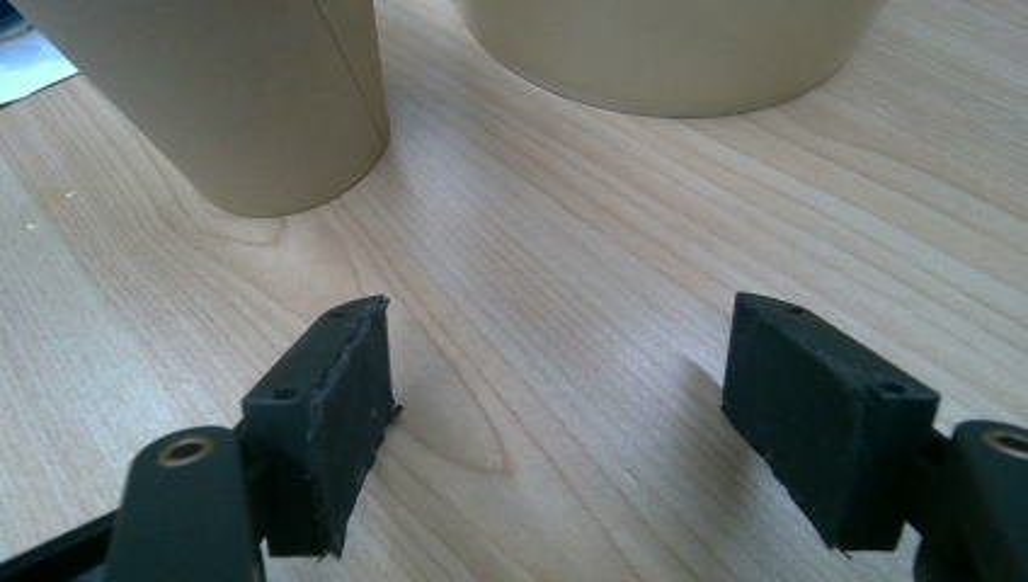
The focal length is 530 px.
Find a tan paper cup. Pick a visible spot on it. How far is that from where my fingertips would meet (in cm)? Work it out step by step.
Where the fingertips would meet: pixel (554, 321), depth ≈ 11.2 cm
Tan paper cup: pixel (655, 56), depth ≈ 13.0 cm
Forward = object depth - fingertip depth = 13.0 - 11.2 = 1.8 cm
Right of the fingertips ≈ 2.7 cm
Down from the fingertips ≈ -6.5 cm
Straight-line distance = sqrt(forward^2 + right^2 + down^2) = sqrt(1.8^2 + 2.7^2 + (-6.5)^2) = 7.3 cm
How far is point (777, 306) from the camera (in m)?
0.080
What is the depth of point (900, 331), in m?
0.112
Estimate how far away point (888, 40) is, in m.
0.162
